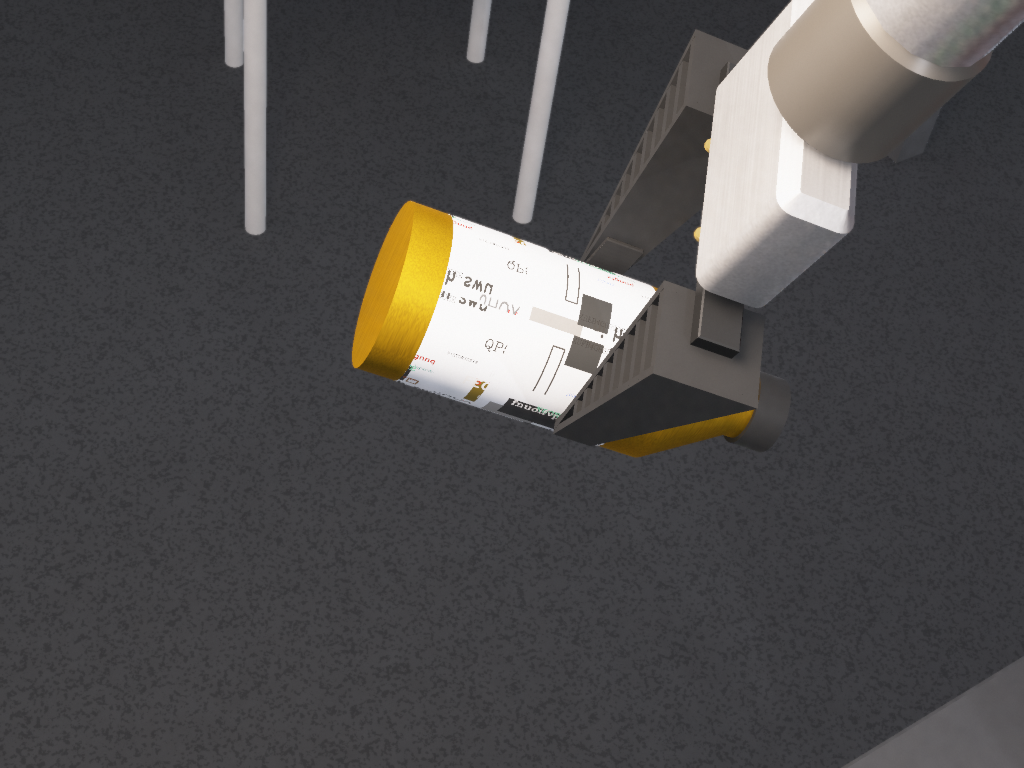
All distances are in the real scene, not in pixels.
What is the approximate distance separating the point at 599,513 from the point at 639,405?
1385 millimetres

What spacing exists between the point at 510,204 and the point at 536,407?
5.555 ft

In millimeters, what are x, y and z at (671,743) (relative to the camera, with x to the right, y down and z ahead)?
(173, 389, 1660)

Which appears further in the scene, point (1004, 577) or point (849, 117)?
point (1004, 577)

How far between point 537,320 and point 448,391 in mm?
43

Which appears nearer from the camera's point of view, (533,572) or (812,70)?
(812,70)

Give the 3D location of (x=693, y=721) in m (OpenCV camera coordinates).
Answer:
(0.199, 0.370, 1.681)

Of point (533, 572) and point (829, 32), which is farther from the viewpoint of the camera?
point (533, 572)

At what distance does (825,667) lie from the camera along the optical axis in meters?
1.750

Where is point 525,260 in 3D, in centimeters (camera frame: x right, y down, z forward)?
(0.5, -4.4, 54.4)

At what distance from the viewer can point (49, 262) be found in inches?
79.99

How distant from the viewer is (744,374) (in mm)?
459

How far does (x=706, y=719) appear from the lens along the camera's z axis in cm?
168.5

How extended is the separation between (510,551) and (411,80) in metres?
0.904

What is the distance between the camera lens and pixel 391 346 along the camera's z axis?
1.745 feet

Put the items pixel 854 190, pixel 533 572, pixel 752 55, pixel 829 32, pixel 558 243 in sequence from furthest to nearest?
pixel 558 243
pixel 533 572
pixel 752 55
pixel 854 190
pixel 829 32

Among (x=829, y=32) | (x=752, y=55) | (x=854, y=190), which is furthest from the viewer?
(x=752, y=55)

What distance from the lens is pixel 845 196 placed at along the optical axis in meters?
0.418

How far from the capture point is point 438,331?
0.530 meters

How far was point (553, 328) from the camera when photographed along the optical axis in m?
0.538

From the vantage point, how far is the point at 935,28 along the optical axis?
372 millimetres

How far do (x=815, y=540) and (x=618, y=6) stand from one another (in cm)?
112.0

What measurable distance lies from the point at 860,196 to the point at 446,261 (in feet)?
6.241
